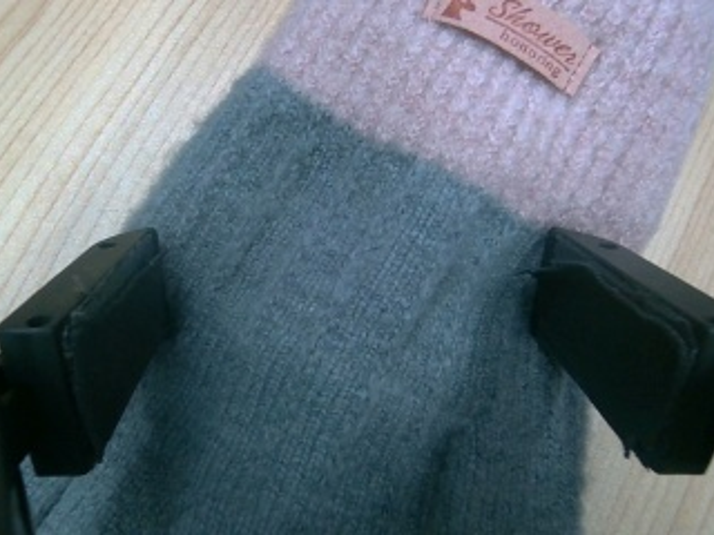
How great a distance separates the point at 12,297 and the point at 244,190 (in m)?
0.06

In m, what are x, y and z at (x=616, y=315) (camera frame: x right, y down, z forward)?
(0.038, 0.007, 0.074)

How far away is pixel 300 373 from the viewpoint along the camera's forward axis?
8.6 centimetres

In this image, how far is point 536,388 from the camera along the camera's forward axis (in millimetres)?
93

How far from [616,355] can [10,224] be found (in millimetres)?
129

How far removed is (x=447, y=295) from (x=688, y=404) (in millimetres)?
38

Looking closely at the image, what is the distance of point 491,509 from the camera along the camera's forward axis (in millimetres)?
86

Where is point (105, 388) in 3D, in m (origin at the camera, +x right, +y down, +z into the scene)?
(-0.035, 0.017, 0.065)

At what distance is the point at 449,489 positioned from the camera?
86 mm

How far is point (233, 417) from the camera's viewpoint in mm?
86

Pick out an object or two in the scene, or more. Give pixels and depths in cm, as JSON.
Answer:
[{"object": "folded knit", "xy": [369, 368], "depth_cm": 8.7}]

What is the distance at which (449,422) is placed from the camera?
0.09 metres

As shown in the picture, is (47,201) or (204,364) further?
(47,201)

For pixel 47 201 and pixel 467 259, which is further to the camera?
pixel 47 201

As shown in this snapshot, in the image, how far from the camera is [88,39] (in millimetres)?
123

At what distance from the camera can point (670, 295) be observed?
68mm

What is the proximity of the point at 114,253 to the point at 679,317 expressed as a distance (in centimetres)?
8.3
